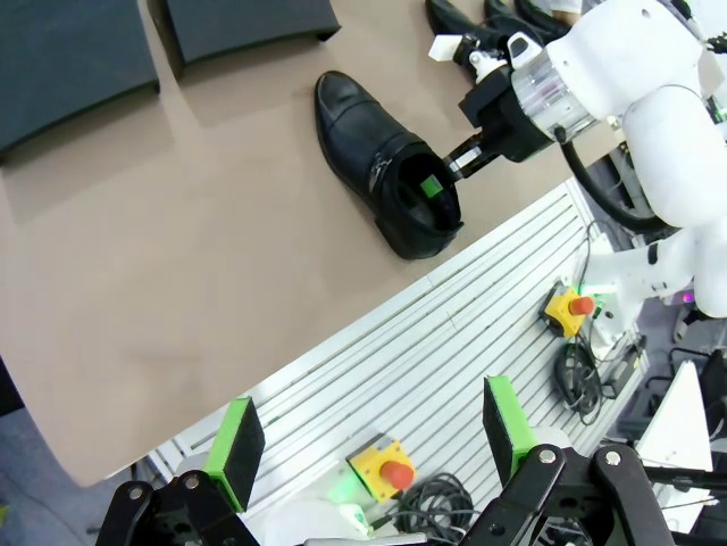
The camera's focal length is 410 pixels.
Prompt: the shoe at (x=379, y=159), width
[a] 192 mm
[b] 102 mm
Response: b

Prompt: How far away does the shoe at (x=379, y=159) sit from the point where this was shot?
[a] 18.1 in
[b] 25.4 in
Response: a

